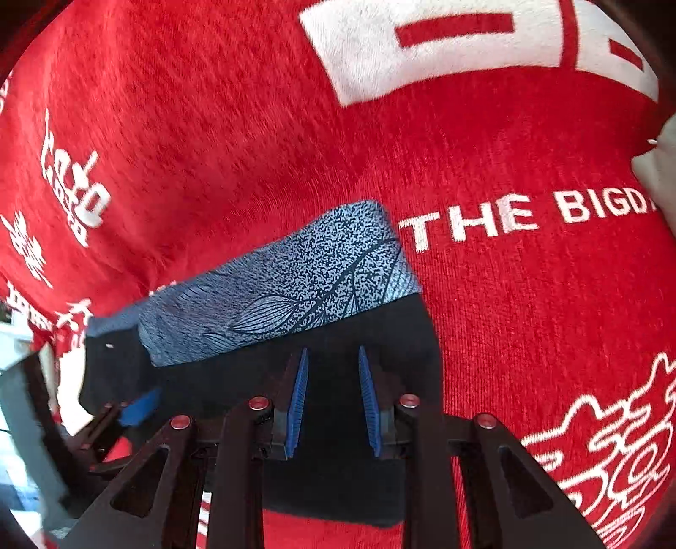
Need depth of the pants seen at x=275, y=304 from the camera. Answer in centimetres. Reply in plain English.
It's about 15.1 cm away.
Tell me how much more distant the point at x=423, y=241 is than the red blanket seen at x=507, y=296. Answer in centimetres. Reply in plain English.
by 2.8 cm
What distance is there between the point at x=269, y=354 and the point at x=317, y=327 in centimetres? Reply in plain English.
About 3.8 cm apart.
